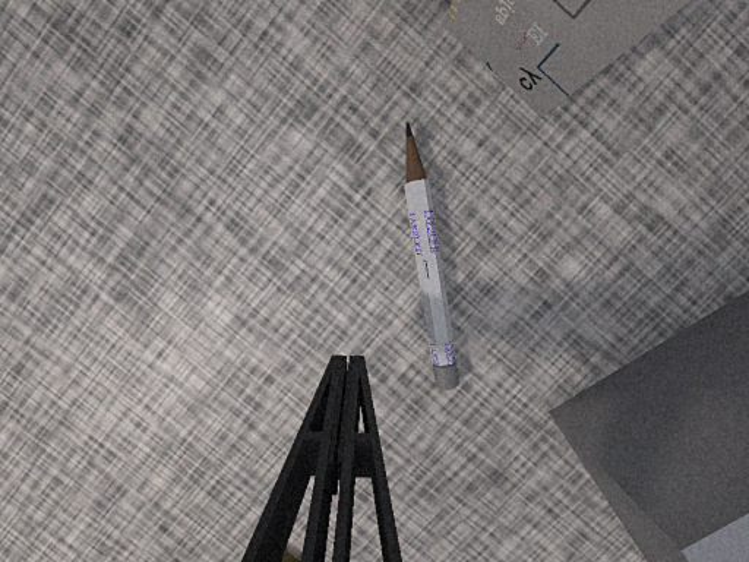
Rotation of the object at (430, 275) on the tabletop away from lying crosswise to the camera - 80°
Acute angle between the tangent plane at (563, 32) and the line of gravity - 0°
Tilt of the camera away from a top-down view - 7°
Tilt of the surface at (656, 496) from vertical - 0°
